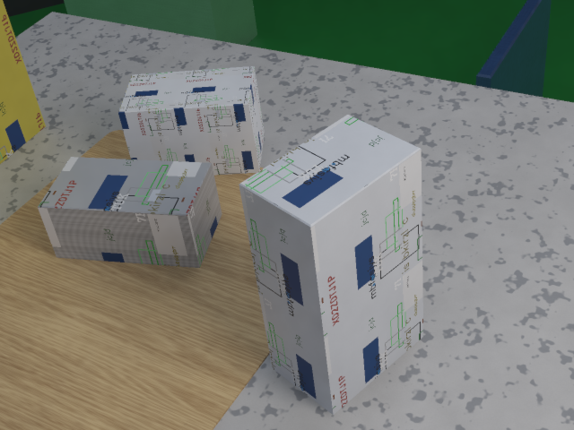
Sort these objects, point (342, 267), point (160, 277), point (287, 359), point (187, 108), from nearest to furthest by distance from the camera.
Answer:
point (342, 267)
point (287, 359)
point (160, 277)
point (187, 108)

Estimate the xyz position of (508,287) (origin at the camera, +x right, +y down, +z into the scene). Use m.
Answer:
(0.168, 0.055, 0.660)

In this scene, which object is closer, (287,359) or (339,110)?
(287,359)

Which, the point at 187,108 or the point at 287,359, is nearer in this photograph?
the point at 287,359

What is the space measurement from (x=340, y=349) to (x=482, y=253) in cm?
18.9

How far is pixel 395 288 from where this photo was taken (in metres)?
0.573

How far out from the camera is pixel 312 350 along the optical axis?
0.558m

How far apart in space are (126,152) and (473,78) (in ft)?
5.817

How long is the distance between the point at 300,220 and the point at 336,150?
6.7 centimetres

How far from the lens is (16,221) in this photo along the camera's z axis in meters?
0.786

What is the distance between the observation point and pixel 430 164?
78.7cm

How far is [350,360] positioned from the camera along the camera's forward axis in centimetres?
57.1

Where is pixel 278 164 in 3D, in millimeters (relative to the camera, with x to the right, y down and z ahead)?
(-5, -31, 526)

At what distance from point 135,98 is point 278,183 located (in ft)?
1.023

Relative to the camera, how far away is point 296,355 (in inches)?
22.85

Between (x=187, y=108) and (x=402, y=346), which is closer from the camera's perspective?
(x=402, y=346)

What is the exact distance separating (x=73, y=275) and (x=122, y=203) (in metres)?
0.079

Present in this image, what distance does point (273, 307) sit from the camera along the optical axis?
0.569 meters

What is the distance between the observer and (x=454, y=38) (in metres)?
2.640

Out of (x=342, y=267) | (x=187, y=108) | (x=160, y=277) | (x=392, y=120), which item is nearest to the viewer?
(x=342, y=267)

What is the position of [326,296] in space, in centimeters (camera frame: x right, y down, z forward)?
(2.3, 4.8, 51.9)

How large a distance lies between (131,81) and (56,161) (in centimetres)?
12.0

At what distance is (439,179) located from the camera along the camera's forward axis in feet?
2.522
